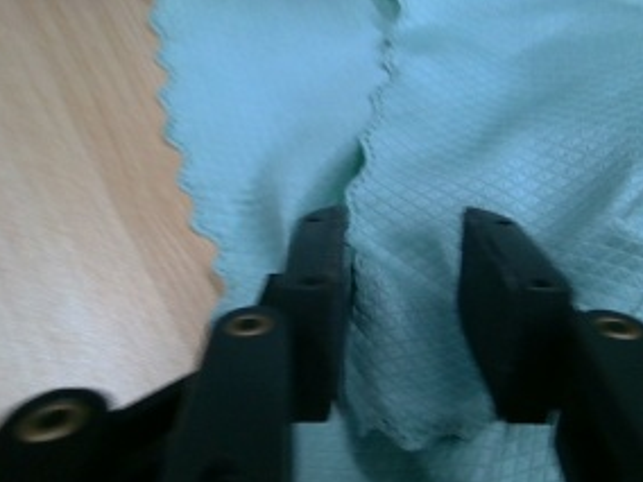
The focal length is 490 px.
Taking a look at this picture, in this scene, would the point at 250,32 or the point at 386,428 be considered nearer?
the point at 386,428

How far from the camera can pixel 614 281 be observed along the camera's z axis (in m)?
0.092

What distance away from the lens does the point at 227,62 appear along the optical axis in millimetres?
138

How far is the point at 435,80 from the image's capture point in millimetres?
133

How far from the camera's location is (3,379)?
109 mm

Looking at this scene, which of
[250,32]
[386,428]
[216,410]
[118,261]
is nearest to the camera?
[216,410]

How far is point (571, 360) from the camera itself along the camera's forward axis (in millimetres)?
66

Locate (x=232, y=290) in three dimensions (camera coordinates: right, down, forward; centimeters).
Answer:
(-1.9, 1.1, 11.0)

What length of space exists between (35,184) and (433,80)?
0.350 feet

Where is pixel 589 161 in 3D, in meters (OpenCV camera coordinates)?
(0.061, -0.018, 0.107)

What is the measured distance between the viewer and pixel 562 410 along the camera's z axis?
0.067 m

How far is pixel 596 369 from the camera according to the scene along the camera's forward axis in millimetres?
59

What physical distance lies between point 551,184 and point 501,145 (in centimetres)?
1.6

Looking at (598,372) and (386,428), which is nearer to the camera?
(598,372)

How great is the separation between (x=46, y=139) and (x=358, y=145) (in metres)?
0.082

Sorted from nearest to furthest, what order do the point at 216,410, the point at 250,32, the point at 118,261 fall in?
the point at 216,410 < the point at 118,261 < the point at 250,32

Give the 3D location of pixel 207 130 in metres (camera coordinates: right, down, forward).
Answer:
(-0.028, -0.027, 0.124)

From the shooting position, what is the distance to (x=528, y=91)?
129 millimetres

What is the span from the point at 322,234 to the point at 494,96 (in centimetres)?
7.2

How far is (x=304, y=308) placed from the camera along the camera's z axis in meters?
0.074

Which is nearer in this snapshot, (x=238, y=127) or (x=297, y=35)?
(x=238, y=127)

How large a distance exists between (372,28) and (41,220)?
0.106 m

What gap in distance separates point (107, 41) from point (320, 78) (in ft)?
0.213
